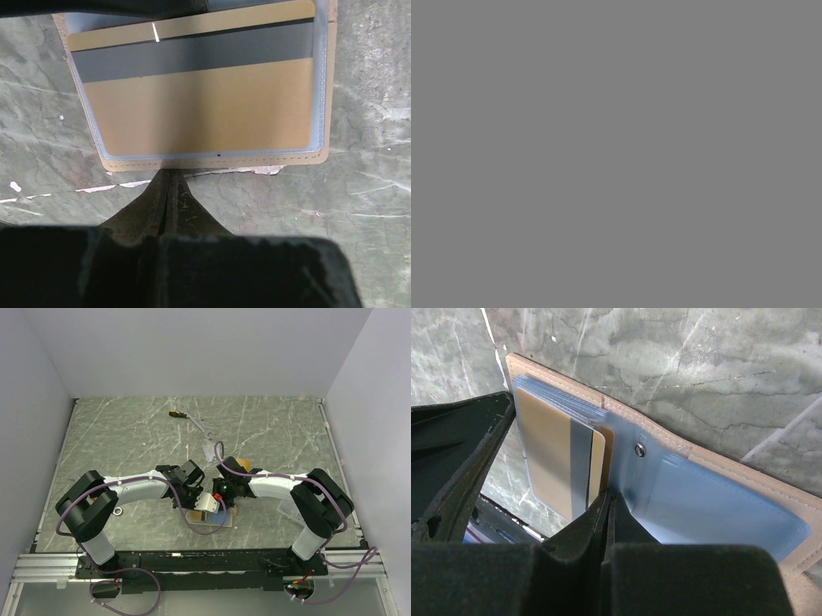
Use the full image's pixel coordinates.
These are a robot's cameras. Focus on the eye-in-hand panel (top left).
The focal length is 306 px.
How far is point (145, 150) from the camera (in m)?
0.137
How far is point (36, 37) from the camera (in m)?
0.128
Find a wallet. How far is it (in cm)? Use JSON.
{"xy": [240, 160], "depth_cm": 13.3}
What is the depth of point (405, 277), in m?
0.162
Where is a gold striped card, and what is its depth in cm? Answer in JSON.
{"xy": [204, 104], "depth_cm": 11.9}
